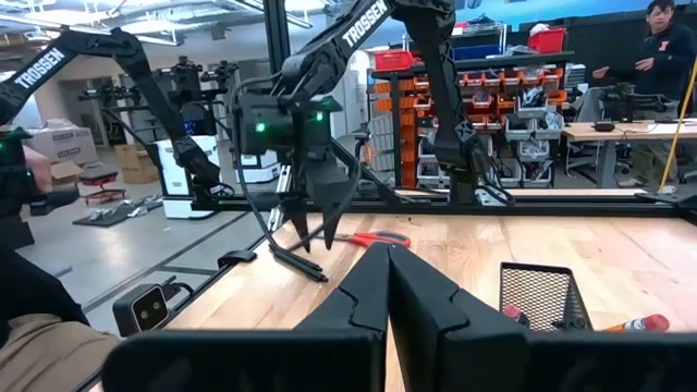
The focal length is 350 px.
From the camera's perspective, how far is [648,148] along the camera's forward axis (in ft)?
7.999

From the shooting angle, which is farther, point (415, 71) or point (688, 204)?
point (415, 71)

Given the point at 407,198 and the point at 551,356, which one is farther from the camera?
the point at 407,198

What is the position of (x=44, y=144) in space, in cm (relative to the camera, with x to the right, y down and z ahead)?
(-349.6, -60.7, 397.6)

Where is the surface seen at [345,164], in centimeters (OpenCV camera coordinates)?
(-0.8, -6.7, 73.2)

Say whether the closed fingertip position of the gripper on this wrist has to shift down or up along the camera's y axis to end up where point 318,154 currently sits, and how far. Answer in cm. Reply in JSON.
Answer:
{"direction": "up", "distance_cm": 7.4}

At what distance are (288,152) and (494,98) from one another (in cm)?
194.6

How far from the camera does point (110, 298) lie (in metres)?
2.079

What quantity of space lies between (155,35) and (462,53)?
3.885 meters

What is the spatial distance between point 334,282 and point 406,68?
2.159 meters

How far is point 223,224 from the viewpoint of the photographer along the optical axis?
10.234 ft

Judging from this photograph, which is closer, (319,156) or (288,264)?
(319,156)

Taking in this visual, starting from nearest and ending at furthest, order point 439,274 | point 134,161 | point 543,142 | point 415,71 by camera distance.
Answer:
point 439,274 → point 543,142 → point 415,71 → point 134,161

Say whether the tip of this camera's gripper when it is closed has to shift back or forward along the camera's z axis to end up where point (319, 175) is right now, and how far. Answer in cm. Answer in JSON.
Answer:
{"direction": "forward", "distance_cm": 33.2}

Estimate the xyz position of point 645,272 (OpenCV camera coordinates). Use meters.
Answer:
(0.374, 0.095, 0.439)

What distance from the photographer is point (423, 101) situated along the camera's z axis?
7.530ft

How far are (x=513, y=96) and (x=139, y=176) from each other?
403.3 cm

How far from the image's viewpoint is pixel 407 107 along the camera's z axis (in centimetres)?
232.3

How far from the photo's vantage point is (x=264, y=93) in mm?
457

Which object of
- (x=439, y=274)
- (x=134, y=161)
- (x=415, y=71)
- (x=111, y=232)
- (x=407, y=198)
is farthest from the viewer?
(x=134, y=161)

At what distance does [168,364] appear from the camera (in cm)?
3.4

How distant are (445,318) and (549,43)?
2400 millimetres

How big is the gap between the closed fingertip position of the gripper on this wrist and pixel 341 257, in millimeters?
441

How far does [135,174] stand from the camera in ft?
13.510

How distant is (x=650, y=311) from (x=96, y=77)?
5194 mm

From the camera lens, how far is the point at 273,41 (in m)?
0.705

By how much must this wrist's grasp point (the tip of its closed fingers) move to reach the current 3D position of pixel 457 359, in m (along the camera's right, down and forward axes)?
(0.005, 0.005, -0.059)
